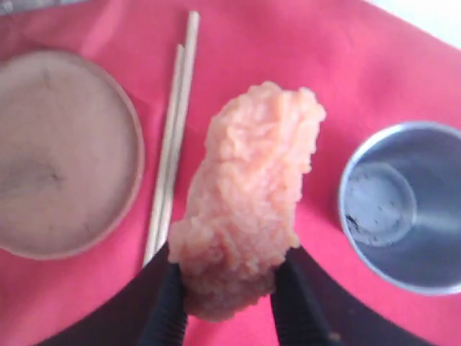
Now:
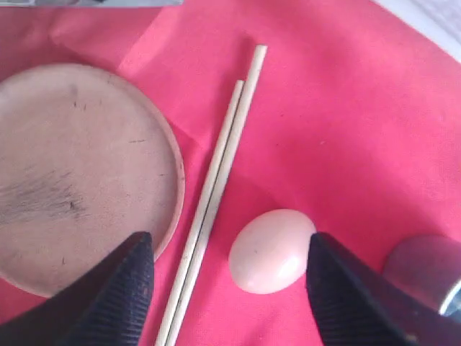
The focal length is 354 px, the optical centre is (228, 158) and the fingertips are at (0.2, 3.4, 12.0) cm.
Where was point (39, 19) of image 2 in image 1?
[14, 23]
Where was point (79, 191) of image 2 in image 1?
[58, 163]
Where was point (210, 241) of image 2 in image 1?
[175, 194]
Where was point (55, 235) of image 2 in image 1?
[43, 205]
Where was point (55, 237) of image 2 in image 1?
[43, 207]
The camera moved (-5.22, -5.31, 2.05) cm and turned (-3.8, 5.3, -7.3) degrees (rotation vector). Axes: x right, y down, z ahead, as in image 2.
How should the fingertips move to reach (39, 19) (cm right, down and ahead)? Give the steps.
In image 1: (14, 23)
Lens distortion: small
With the camera's turn undone = (14, 23) rotated by (3.8, -5.3, 7.3) degrees = (-19, -45)
Disparity in y = -45 - 19 = -64 px
Pixels from centre = -45 - 158 = -203 px
Depth = (focal length * move down - pixels from centre * move ahead) / disparity = (354 * (-5.31) - (-203) * 2.05) / (-64) = (-1879.74 - (-416.15)) / (-64) = -1463.59 / (-64) = 22.9 cm
Right of the camera ≈ -12.1 cm
Down from the camera ≈ -8.9 cm
From the fingertips = (right, down, depth) - fingertips = (-12.1, -8.9, 22.9) - (0.2, 3.4, 12.0) = (-12.3, -12.3, 10.9) cm
Between the fingers? no
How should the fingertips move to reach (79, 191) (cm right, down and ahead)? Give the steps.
In image 1: (58, 163)
Lens distortion: small
With the camera's turn undone = (58, 163) rotated by (3.8, -5.3, 7.3) degrees = (17, 114)
Disparity in y = 114 - 191 = -77 px
Pixels from centre = 114 - 158 = -44 px
Depth = (focal length * move down - pixels from centre * move ahead) / disparity = (354 * (-5.31) - (-44) * 2.05) / (-77) = (-1879.74 - (-90.2)) / (-77) = -1789.54 / (-77) = 23.2 cm
Right of the camera = (x - centre x) * depth / focal length = (79 - 228) * 23.2 / 354 = -9.8 cm
Down from the camera = (y - centre y) * depth / focal length = (191 - 158) * 23.2 / 354 = 2.2 cm
From the fingertips = (right, down, depth) - fingertips = (-9.8, 2.2, 23.2) - (0.2, 3.4, 12.0) = (-10.0, -1.2, 11.2) cm
Between the fingers? no
